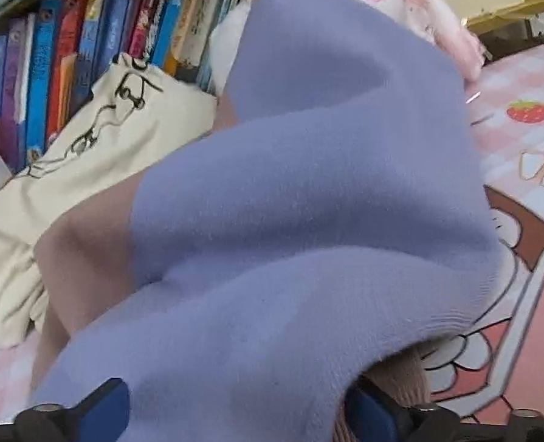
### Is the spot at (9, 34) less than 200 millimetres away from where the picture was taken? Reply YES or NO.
NO

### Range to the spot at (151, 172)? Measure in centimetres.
21.2 centimetres

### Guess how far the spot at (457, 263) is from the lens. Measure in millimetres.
189 millimetres

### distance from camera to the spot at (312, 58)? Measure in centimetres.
23.4 centimetres

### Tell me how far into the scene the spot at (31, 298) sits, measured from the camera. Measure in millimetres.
340 millimetres

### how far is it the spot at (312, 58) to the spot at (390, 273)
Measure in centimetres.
12.7 centimetres

